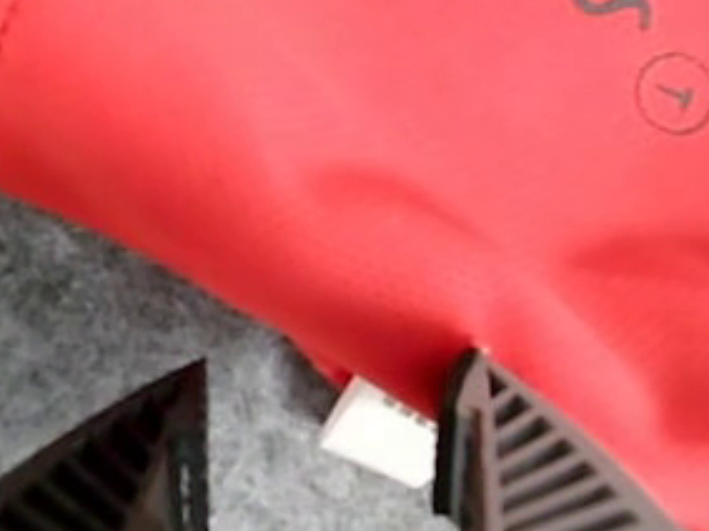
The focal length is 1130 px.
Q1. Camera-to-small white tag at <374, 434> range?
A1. Looking through the camera, the small white tag at <374, 434> is about 14.2 cm away.

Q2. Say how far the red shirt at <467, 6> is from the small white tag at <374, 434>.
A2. distance from the red shirt at <467, 6> to the small white tag at <374, 434> is roughly 5.7 cm

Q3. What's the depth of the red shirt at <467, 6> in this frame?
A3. The distance from the camera to the red shirt at <467, 6> is 14.9 cm.

